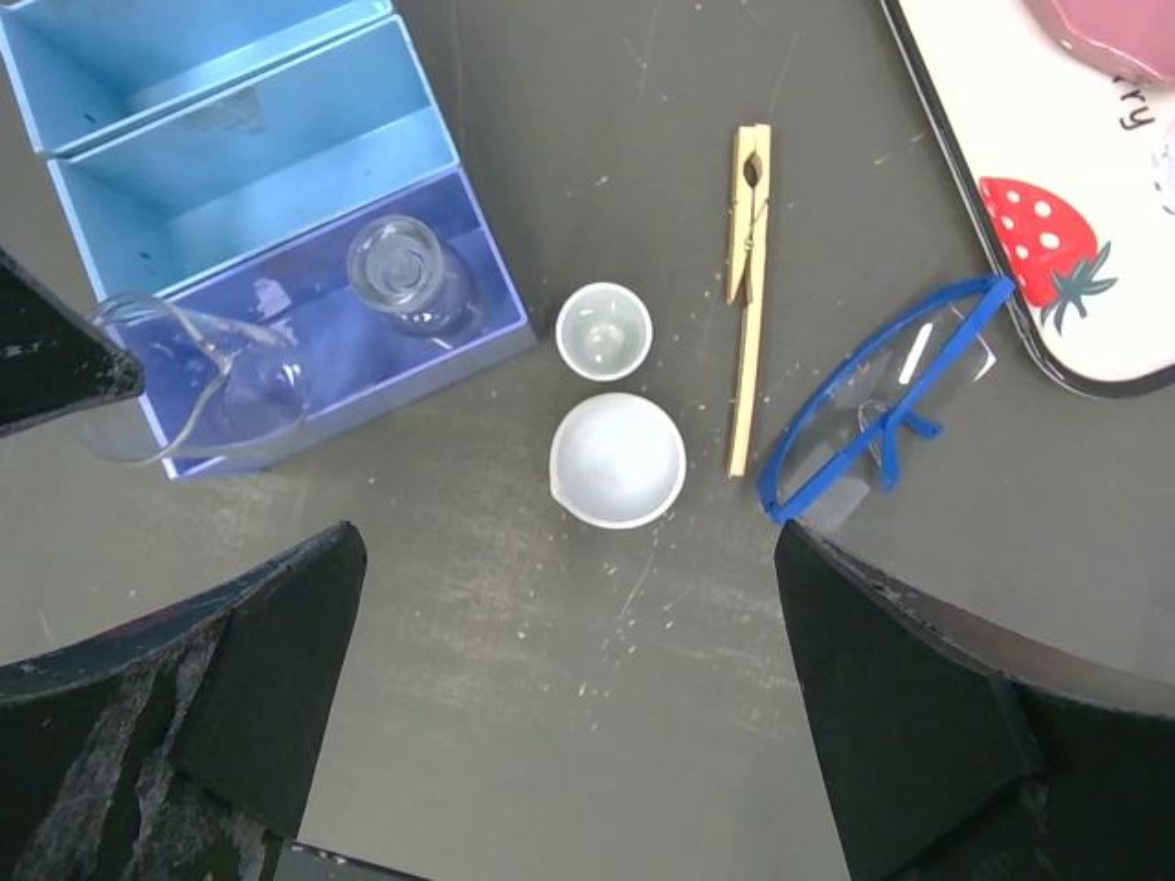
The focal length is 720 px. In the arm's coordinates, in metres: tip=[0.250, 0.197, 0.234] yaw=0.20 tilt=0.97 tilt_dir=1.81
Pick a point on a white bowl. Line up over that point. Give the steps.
White bowl: at (617, 450)
Spot straight below the gripper: (598, 528)
Offset right in the picture ≈ 0.010 m
Offset up in the picture ≈ 0.038 m
Picture right, in the arm's axes = (cos(yaw), sin(yaw)) = (cos(0.20), sin(0.20)) = (0.980, 0.199)
Picture up, in the arm's axes = (-sin(yaw), cos(yaw)) = (-0.199, 0.980)
Move = offset right × picture right + offset up × picture up = 0.010 × (0.980, 0.199) + 0.038 × (-0.199, 0.980) = (0.002, 0.039) m
Goal = tip + move = (0.250, 0.197) + (0.002, 0.039) = (0.252, 0.236) m
Distance to move = √(0.002² + 0.039²) = 0.039 m
Lined up to begin with (within 0.02 m)? 0.039 ≥ 0.02, so no
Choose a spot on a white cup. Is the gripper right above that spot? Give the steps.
White cup: at (606, 325)
Spot straight below the gripper: (598, 528)
Offset right in the picture ≈ 0.005 m
Offset up in the picture ≈ 0.099 m
Picture right, in the arm's axes = (cos(yaw), sin(yaw)) = (cos(0.20), sin(0.20)) = (0.980, 0.199)
Picture up, in the arm's axes = (-sin(yaw), cos(yaw)) = (-0.199, 0.980)
Move = offset right × picture right + offset up × picture up = 0.005 × (0.980, 0.199) + 0.099 × (-0.199, 0.980) = (-0.015, 0.098) m
Goal = tip + move = (0.250, 0.197) + (-0.015, 0.098) = (0.235, 0.295) m
Distance to move = √((-0.015)² + 0.098²) = 0.099 m
Lined up (within 0.02 m)? 0.099 ≥ 0.02, so no
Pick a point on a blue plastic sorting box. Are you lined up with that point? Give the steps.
Blue plastic sorting box: at (369, 368)
Spot straight below the gripper: (598, 528)
Offset right in the picture ≈ -0.119 m
Offset up in the picture ≈ 0.082 m
Picture right, in the arm's axes = (cos(yaw), sin(yaw)) = (cos(0.20), sin(0.20)) = (0.980, 0.199)
Picture up, in the arm's axes = (-sin(yaw), cos(yaw)) = (-0.199, 0.980)
Move = offset right × picture right + offset up × picture up = -0.119 × (0.980, 0.199) + 0.082 × (-0.199, 0.980) = (-0.133, 0.057) m
Goal = tip + move = (0.250, 0.197) + (-0.133, 0.057) = (0.117, 0.254) m
Distance to move = √((-0.133)² + 0.057²) = 0.145 m
Lined up (within 0.02 m)? 0.145 ≥ 0.02, so no
